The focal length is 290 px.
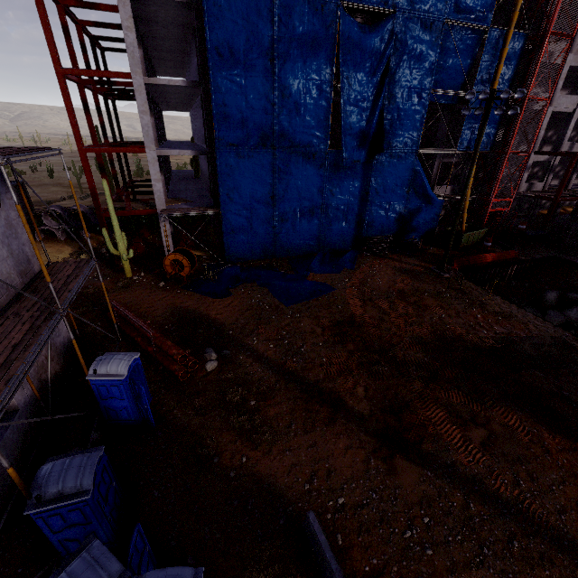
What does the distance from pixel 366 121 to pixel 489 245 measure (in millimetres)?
16276

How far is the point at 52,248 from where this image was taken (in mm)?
23312

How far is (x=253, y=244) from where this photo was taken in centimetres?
2241

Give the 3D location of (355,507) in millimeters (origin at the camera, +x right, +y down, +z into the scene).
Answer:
(1807, 5937, 7867)

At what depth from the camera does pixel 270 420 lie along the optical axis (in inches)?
401

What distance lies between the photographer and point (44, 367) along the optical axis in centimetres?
1020

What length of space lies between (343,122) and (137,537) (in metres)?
23.0

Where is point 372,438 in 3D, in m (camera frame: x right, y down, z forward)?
(2.82, 5.05, 9.76)

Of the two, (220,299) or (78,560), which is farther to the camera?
(220,299)

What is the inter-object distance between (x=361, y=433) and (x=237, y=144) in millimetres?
17993

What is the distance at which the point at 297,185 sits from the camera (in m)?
21.4

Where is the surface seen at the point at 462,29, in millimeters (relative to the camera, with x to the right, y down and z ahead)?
(12379, -18488, 20578)

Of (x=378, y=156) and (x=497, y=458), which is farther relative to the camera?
(x=378, y=156)

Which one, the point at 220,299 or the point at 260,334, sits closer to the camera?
the point at 260,334

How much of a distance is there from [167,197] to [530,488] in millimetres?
27050

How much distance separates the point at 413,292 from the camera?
18.9 meters

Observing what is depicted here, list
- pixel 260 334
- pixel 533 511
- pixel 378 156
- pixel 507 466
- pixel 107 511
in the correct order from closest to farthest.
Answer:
pixel 107 511
pixel 533 511
pixel 507 466
pixel 260 334
pixel 378 156

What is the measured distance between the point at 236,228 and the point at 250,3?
12655mm

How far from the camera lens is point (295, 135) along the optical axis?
65.1 ft

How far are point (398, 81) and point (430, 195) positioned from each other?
30.1 ft

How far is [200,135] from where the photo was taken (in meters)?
27.0

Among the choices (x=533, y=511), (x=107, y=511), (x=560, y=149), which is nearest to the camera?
(x=107, y=511)

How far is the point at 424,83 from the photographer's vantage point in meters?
21.0
